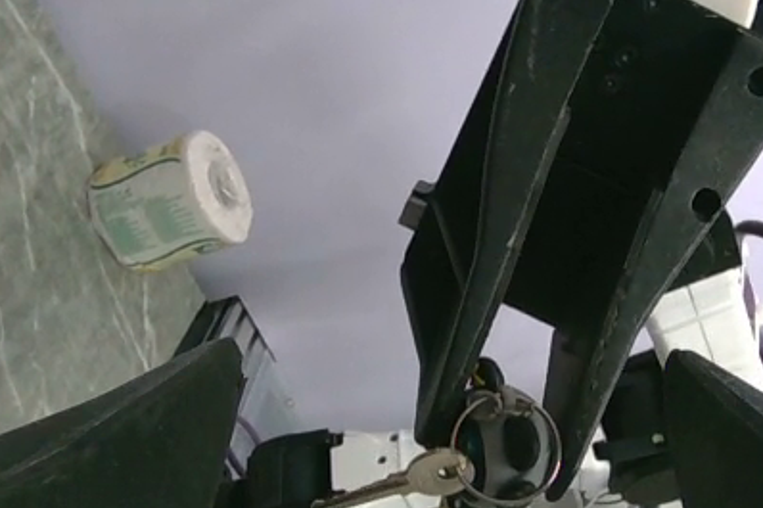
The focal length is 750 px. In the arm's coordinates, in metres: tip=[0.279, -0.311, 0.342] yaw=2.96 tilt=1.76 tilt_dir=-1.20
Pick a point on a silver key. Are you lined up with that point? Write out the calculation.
Silver key: pixel (436, 474)
Going straight down, the gripper lands: left of the image
Offset right in the image ≈ 0.027 m
Offset up in the image ≈ 0.007 m
Image right, in the arm's axes = (cos(yaw), sin(yaw)) = (cos(2.96), sin(2.96)) = (-0.984, 0.181)
Image up, in the arm's axes = (-sin(yaw), cos(yaw)) = (-0.181, -0.984)
Move = offset right * image right + offset up * image up = 0.027 * (-0.984, 0.181) + 0.007 * (-0.181, -0.984) = (-0.028, -0.002) m
New position = tip + move = (0.279, -0.311) + (-0.028, -0.002) = (0.251, -0.313) m
Length of the move = sqrt((-0.028)^2 + (-0.002)^2) = 0.028 m
Lined up (within 0.02 m)? 0.028 >= 0.02, so no
